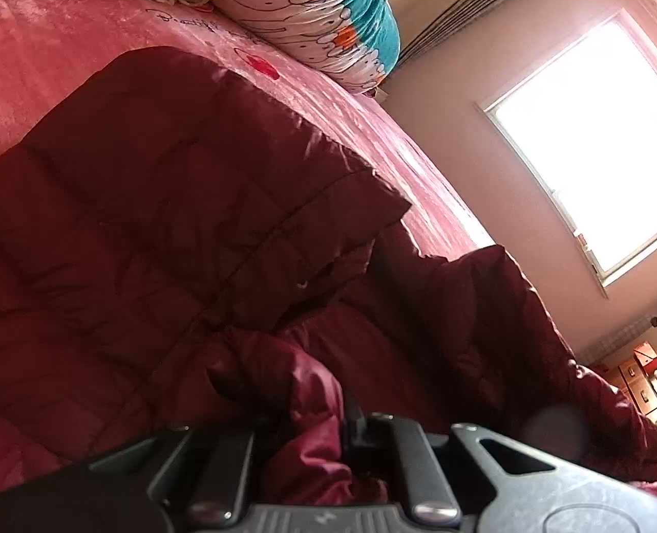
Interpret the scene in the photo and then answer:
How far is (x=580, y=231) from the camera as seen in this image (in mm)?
2082

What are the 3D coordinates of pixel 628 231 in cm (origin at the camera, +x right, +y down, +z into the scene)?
(198.7, -30.0, 199.7)

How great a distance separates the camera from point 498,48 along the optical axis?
6.509 feet

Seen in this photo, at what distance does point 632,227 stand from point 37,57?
2.861 meters

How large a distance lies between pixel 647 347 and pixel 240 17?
2555 millimetres

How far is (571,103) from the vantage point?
6.426ft

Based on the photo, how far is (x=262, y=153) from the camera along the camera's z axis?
13.7 centimetres

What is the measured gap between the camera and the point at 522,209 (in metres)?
2.195

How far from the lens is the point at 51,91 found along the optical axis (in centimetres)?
19.0

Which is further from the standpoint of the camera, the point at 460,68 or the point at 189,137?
the point at 460,68

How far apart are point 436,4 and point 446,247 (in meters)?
2.176

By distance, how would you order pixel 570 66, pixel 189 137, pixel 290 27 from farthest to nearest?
pixel 570 66 > pixel 290 27 > pixel 189 137

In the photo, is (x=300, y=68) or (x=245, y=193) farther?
(x=300, y=68)

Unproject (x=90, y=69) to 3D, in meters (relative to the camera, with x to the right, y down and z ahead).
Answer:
(-0.184, -0.163, 0.235)

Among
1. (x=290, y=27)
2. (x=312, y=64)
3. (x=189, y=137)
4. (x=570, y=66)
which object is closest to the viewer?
(x=189, y=137)

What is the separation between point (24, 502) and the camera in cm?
4.6

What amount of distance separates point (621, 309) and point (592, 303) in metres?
0.241

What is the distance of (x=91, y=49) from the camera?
0.255m

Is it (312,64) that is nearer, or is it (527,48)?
(312,64)

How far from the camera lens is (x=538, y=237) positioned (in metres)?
2.191

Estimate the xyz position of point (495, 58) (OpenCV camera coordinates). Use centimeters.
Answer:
(103.7, -133.6, 201.2)

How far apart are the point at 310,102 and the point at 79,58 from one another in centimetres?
38.3

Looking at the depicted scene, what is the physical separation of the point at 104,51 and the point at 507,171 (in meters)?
2.346
